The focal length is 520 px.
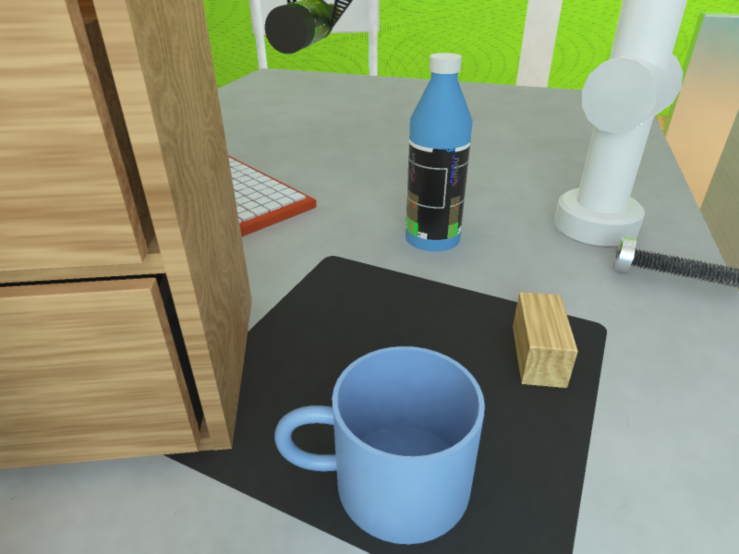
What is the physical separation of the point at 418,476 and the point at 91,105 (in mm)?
234

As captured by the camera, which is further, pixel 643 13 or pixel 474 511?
pixel 643 13

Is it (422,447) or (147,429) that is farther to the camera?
(422,447)

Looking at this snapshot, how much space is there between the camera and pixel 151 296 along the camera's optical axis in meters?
0.275

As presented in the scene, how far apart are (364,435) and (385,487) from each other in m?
0.088

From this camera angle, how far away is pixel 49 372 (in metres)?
0.296

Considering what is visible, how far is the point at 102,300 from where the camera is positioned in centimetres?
27.3

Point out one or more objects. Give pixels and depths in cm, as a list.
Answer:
- block (543,340): 39.8 cm
- mug (401,422): 37.4 cm
- bottle (438,159): 52.5 cm

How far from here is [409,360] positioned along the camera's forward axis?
1.115 feet

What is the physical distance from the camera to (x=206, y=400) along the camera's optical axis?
337 mm

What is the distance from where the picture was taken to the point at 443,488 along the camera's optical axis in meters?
0.285

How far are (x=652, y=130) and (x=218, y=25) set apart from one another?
223.9 centimetres

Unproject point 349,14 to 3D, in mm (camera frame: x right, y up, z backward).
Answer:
(-66, 869, -1721)

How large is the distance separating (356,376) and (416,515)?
0.286 ft

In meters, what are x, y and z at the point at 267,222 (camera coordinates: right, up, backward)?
(-0.124, 0.066, -0.631)

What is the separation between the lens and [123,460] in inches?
14.10

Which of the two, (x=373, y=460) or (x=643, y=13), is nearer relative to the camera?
(x=373, y=460)

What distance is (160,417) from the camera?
0.325m
